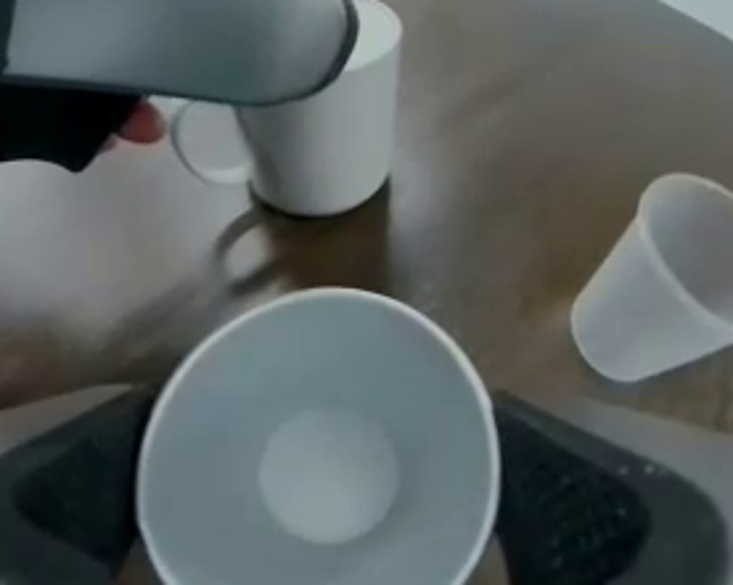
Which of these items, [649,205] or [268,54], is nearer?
[268,54]

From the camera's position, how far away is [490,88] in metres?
0.27

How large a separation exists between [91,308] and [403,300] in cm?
15.7

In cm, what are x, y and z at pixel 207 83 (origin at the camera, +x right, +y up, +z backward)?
(-2.6, 3.4, -5.5)

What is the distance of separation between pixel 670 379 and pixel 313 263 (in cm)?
18.7

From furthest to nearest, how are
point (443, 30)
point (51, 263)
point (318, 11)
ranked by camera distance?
point (443, 30) → point (51, 263) → point (318, 11)

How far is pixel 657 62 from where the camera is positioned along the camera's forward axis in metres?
0.31

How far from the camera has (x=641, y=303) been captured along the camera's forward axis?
0.440 feet

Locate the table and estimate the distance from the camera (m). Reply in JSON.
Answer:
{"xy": [512, 131], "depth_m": 0.247}

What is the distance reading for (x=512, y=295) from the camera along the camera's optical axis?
195 millimetres

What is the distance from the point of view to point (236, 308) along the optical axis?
184 millimetres

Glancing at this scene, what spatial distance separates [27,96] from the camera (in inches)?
3.00

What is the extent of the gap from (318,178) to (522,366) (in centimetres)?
12.6

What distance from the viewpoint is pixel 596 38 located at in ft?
1.03

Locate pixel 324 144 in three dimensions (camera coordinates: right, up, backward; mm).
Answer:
(-17, 63, -161)

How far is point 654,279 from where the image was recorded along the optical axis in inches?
4.90

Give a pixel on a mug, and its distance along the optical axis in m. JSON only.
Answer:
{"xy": [316, 120], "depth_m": 0.149}

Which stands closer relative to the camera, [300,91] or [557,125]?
[300,91]

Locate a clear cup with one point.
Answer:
[681,273]

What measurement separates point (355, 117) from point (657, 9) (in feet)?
1.68
